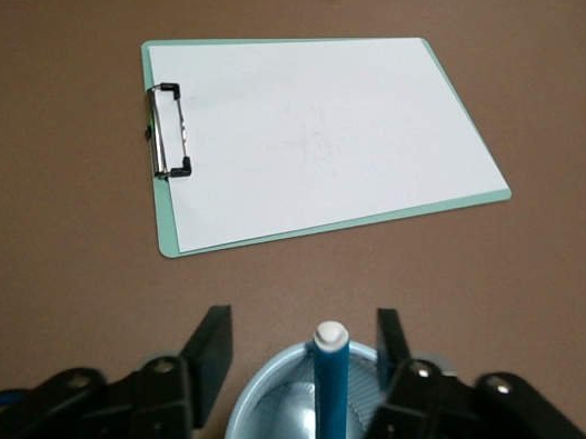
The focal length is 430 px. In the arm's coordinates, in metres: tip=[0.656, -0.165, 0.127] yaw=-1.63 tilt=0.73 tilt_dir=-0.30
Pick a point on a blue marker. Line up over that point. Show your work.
Blue marker: pixel (330, 349)
Where the gripper would land: (295, 349)
Error right in the image ≈ 0.010 m
Error up in the image ≈ -0.005 m
Image right, in the arm's axes = (cos(yaw), sin(yaw)) = (cos(-1.63), sin(-1.63)) = (-0.059, -0.998)
Image up, in the arm's axes = (-sin(yaw), cos(yaw)) = (0.998, -0.059)
Move = error right × image right + error up × image up = 0.010 × (-0.059, -0.998) + (-0.005) × (0.998, -0.059) = (-0.006, -0.010) m
Target = tip + move = (0.656, -0.165) + (-0.006, -0.010) = (0.650, -0.175) m
Length of the move = √((-0.006)² + (-0.010)²) = 0.012 m
Lined up already (within 0.02 m)? 0.012 < 0.02, so yes
